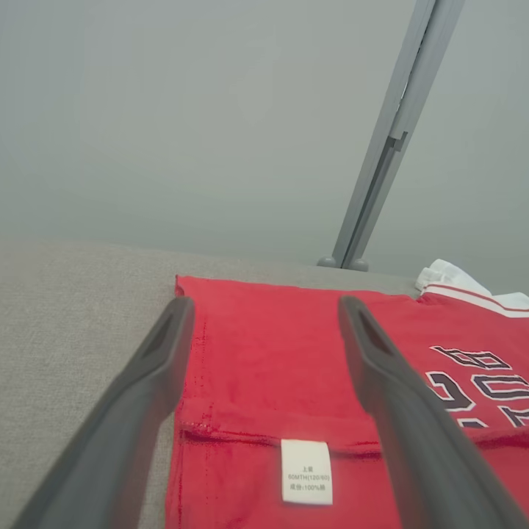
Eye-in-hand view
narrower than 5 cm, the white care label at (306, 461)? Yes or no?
Yes.

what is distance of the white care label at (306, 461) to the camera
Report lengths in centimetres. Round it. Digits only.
19

